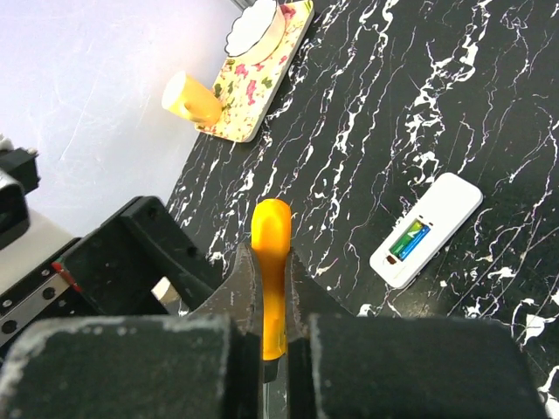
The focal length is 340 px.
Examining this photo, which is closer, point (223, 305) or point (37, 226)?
point (223, 305)

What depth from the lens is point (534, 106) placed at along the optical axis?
1.119ft

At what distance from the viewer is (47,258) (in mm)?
172

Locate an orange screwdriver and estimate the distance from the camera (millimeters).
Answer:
[272,229], 131 millimeters

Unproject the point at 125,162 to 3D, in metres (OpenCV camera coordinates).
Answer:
(-0.335, -0.107, 0.723)

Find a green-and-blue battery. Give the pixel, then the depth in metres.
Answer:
(410, 242), 0.361 metres

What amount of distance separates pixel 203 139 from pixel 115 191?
219 mm

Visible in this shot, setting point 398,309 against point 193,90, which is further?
point 193,90

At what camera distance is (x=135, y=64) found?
0.684 metres

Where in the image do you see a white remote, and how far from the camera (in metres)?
[427,229], 0.352 metres

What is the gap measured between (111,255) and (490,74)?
42.0cm

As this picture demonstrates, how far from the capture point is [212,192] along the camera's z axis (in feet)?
2.167

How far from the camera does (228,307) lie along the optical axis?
8.6 centimetres

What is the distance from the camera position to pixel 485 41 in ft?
1.302

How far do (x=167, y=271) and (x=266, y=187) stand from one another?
1.234ft

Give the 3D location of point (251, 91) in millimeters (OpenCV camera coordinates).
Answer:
(-61, -241, 674)

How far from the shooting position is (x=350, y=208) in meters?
0.445

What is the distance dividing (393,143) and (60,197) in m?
0.623

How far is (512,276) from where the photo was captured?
0.309 m

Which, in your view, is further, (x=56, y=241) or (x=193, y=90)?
(x=193, y=90)
